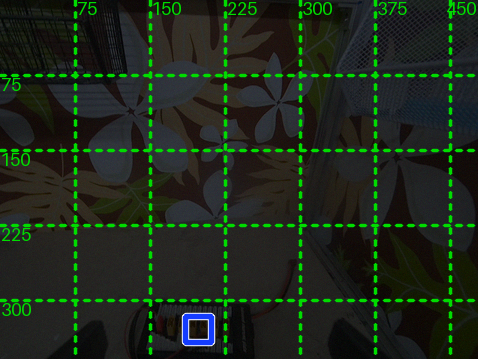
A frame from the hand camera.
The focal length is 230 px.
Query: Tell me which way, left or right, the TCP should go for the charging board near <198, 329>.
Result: left
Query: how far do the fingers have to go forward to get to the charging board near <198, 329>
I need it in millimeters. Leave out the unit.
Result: 132
